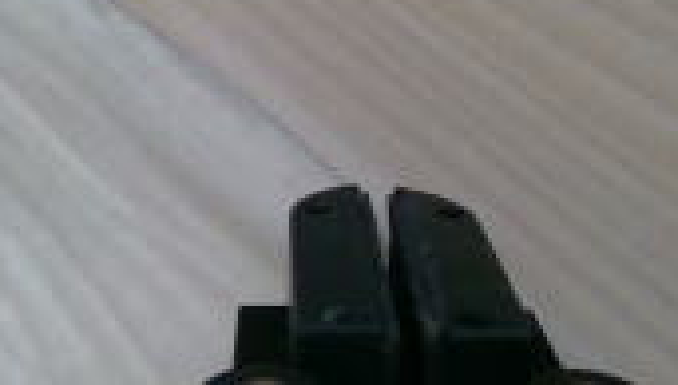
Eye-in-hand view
Q1. For this image, determine the depth of the spot at pixel (311,347).
1) 7.5 cm
2) 11.5 cm
A1. 1

Q2. Does the spot at pixel (342,69) appear closer to the camera than the spot at pixel (461,375) in this picture?
1) No
2) Yes
A2. 1

Q3. How far into the scene is the spot at pixel (584,152), counting from the camera?
1) 7.9 cm
2) 18.1 cm
3) 11.9 cm
A3. 2

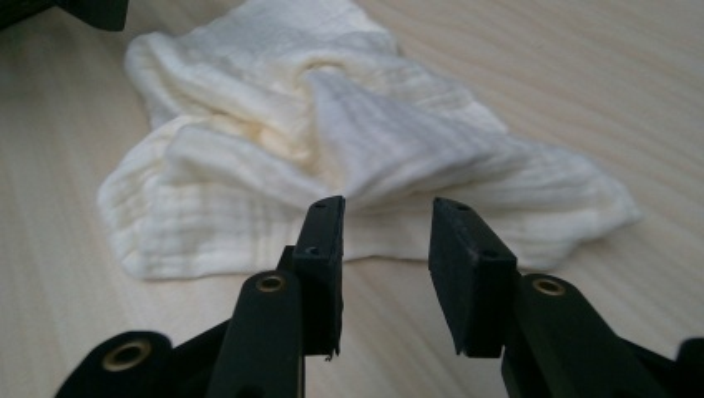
Q4. For this image, determine the depth of the spot at pixel (557,131).
1) 8.6 cm
2) 2.0 cm
3) 4.2 cm
4) 17.8 cm
A4. 4

Q5. Does the spot at pixel (206,324) appear closer to the camera than the spot at pixel (136,68) in this picture?
1) No
2) Yes
A5. 2

Q6. How far into the scene is the spot at pixel (185,108), counting from the camera?
1) 18.8 cm
2) 12.9 cm
3) 27.5 cm
4) 8.8 cm
A6. 1

